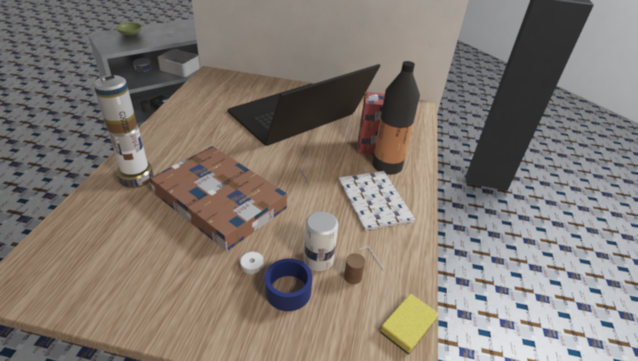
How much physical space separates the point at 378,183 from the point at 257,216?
0.353 meters

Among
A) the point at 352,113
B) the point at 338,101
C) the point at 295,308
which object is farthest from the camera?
the point at 352,113

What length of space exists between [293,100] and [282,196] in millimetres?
274

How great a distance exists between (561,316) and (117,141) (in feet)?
5.870

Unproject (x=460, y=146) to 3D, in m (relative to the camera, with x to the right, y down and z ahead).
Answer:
(0.903, -0.218, 2.678)

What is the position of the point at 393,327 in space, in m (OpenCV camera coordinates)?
(0.139, 0.275, 0.786)

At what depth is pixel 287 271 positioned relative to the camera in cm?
88.1

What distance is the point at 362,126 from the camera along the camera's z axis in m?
1.190

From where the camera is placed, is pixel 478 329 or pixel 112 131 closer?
pixel 112 131

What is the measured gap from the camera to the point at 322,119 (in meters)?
1.318

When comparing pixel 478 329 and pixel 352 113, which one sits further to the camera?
pixel 478 329

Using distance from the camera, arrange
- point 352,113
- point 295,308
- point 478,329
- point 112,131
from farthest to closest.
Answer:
point 478,329 > point 352,113 > point 112,131 > point 295,308

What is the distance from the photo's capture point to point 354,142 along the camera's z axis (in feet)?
4.246

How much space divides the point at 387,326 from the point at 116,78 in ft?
2.554

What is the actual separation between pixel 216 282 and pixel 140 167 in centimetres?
38.7

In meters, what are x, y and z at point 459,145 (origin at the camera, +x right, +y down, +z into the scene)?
(0.895, -0.223, 2.683)

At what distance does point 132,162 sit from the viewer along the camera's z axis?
1.034 metres

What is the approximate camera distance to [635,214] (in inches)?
89.42

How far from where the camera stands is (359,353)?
2.527ft

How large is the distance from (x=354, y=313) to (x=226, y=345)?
25.0cm

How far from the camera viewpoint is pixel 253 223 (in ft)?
3.159

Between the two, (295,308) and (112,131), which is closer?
(295,308)

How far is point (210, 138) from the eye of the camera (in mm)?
1265
